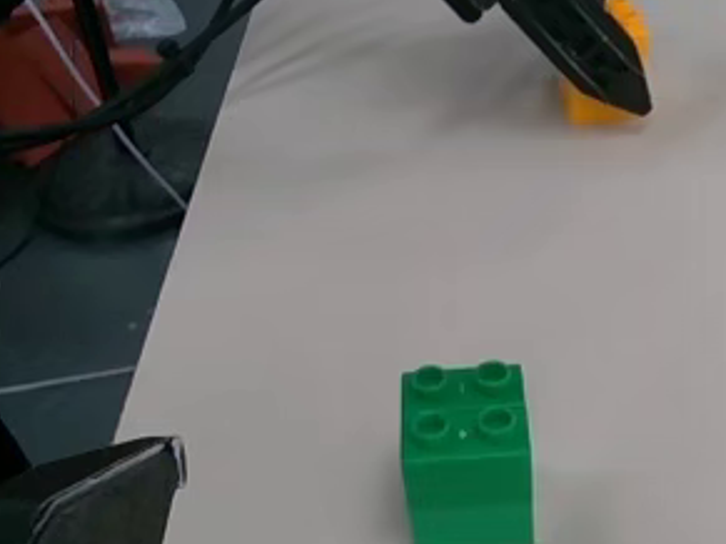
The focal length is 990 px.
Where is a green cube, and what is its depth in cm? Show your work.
Position in the image: (467, 457)
Opposite edges: (403, 463), (530, 454)
Span in pixels = sqrt((530 - 403)**2 + (463 - 454)**2) = 127 px
Physical span ~ 2.8 cm
Distance = focal length * physical span / span in pixels = 990 * 2.8 / 127 = 21.8 cm
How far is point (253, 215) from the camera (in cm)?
36.8
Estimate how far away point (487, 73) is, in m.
0.437
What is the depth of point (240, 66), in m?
0.463
